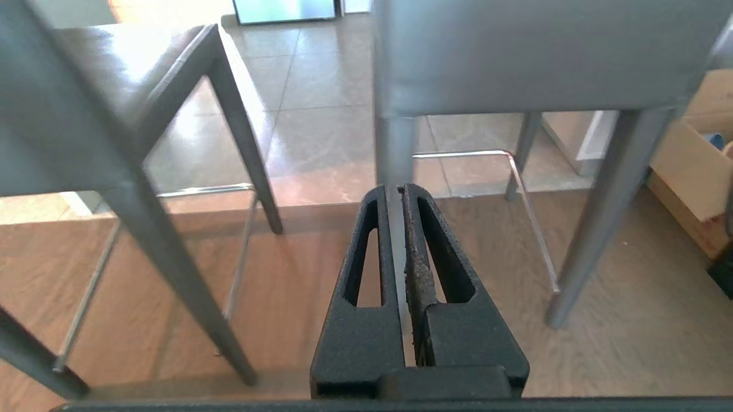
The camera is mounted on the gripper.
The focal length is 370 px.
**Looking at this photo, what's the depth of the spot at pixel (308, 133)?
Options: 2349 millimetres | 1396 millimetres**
1396 millimetres

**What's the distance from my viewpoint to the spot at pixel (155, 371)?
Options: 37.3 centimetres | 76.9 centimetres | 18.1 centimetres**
76.9 centimetres

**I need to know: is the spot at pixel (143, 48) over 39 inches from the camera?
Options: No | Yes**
No

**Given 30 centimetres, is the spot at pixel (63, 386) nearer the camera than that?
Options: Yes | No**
No

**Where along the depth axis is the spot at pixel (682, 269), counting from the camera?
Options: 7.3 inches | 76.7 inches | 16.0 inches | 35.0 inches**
35.0 inches

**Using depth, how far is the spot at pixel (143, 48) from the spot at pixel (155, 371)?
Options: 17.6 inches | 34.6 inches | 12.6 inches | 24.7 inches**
24.7 inches

